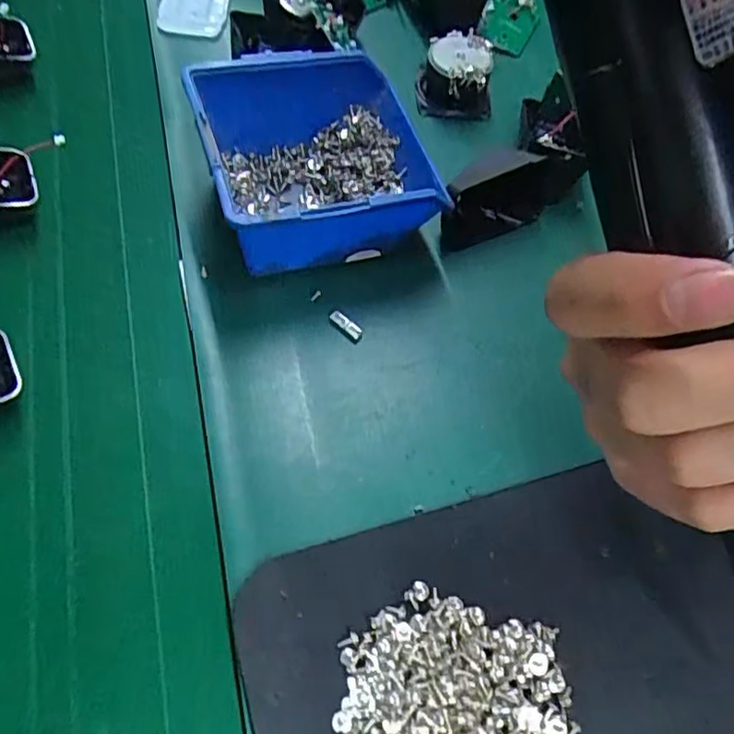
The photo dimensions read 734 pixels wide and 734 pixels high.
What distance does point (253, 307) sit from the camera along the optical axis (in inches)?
13.42

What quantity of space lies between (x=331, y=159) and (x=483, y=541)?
23.2 cm

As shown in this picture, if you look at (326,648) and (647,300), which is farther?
(326,648)

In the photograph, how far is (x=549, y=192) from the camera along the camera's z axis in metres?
0.38

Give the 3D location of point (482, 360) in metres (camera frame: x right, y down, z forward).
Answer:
(0.063, -0.004, 0.342)

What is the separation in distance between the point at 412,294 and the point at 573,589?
0.17m

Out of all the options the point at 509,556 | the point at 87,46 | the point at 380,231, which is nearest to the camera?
the point at 509,556

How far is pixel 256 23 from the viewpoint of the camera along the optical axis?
40.1 cm

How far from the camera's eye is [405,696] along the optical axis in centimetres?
24.9

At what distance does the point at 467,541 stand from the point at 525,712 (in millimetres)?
71

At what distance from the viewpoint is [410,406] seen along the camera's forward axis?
32.5 centimetres

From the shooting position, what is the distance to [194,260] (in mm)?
340

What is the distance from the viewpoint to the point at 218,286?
339 mm

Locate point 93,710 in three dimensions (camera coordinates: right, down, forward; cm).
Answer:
(-11.1, 13.9, 25.6)

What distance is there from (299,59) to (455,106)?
12.5 cm

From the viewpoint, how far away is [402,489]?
0.991 ft

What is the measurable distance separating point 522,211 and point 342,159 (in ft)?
0.38

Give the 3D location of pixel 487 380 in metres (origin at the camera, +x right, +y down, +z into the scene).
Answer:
(0.064, 0.007, 0.337)

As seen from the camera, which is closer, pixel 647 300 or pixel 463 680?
pixel 647 300

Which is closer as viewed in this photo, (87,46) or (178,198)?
(178,198)

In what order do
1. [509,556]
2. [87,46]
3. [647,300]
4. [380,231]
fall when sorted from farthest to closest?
[87,46] → [380,231] → [509,556] → [647,300]

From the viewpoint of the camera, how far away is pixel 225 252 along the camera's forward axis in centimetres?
34.3

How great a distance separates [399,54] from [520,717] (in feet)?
1.30
